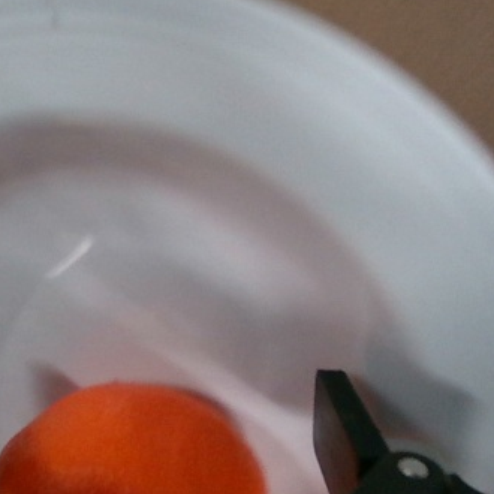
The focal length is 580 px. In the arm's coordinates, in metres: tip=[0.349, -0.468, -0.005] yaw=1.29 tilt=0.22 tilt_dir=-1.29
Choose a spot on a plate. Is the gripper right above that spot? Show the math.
Plate: pixel (147, 24)
Where the gripper would land: (144, 400)
Offset right in the image ≈ 0.010 m
Offset up in the image ≈ 0.101 m
Image right, in the arm's axes = (cos(yaw), sin(yaw)) = (cos(1.29), sin(1.29)) = (0.277, 0.961)
Image up, in the arm's axes = (-sin(yaw), cos(yaw)) = (-0.961, 0.277)
Move = offset right × image right + offset up × image up = 0.010 × (0.277, 0.961) + 0.101 × (-0.961, 0.277) = (-0.094, 0.038) m
New position = tip + move = (0.349, -0.468) + (-0.094, 0.038) = (0.255, -0.430) m
Length of the move = √((-0.094)² + 0.038²) = 0.101 m
Lined up (within 0.02 m)? 0.101 ≥ 0.02, so no
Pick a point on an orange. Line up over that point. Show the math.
Orange: pixel (124, 466)
Where the gripper would land: (144, 400)
Offset right in the image ≈ 0.006 m, ignoring height (the point only appears left of the landing spot because of the viewpoint)
Offset up in the image ≈ 0.010 m, ignoring height (the point only appears below the landing spot because of the viewpoint)
Image right, in the arm's axes = (cos(yaw), sin(yaw)) = (cos(1.29), sin(1.29)) = (0.277, 0.961)
Image up, in the arm's axes = (-sin(yaw), cos(yaw)) = (-0.961, 0.277)
Move = offset right × image right + offset up × image up = 0.006 × (0.277, 0.961) + 0.010 × (-0.961, 0.277) = (-0.008, 0.009) m
New position = tip + move = (0.349, -0.468) + (-0.008, 0.009) = (0.341, -0.459) m
Length of the move = √((-0.008)² + 0.009²) = 0.012 m
Lined up already (within 0.02 m)? 0.012 < 0.02, so yes
